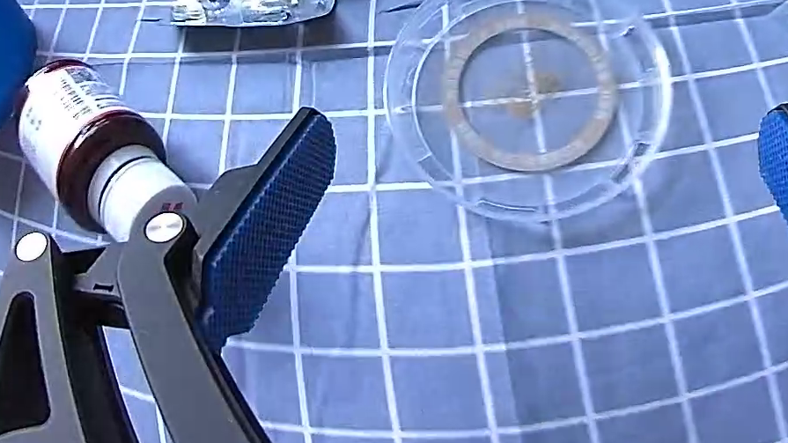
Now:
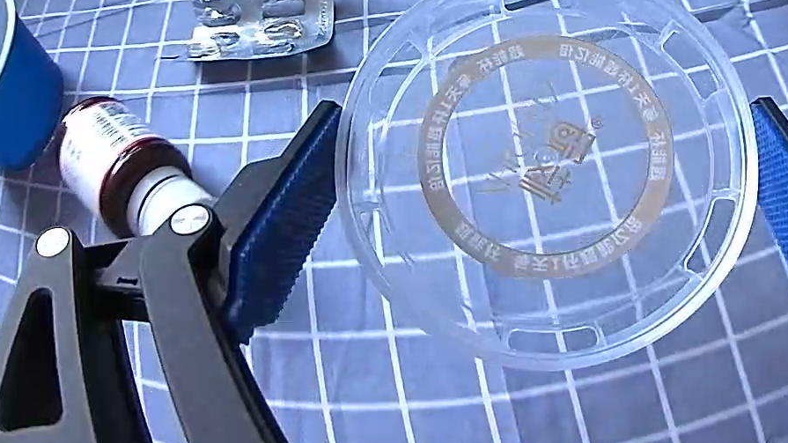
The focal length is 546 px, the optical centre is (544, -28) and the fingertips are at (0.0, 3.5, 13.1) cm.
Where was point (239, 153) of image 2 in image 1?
[221, 133]
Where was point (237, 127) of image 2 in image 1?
[220, 103]
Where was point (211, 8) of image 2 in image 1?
out of view
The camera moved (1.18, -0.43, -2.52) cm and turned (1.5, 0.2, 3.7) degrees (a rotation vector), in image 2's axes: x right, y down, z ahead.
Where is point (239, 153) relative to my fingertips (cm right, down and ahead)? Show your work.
In image 1: (221, 133)
Lens distortion: too large to triangulate
Depth by eye ≈ 18.2 cm
Right of the camera ≈ -12.0 cm
Down from the camera ≈ 7.1 cm
From the fingertips = (right, down, depth) − fingertips = (-12.0, 7.1, 18.2) − (0.0, 3.5, 13.1) = (-12.0, 3.6, 5.1) cm
Between the fingers? no
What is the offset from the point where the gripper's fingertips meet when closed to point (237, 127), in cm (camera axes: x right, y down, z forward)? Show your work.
In image 1: (220, 103)
Lens distortion: too large to triangulate
Depth by eye ≈ 18.9 cm
Right of the camera ≈ -12.4 cm
Down from the camera ≈ 6.3 cm
From the fingertips = (right, down, depth) − fingertips = (-12.4, 6.3, 18.9) − (0.0, 3.5, 13.1) = (-12.4, 2.8, 5.8) cm
Between the fingers? no
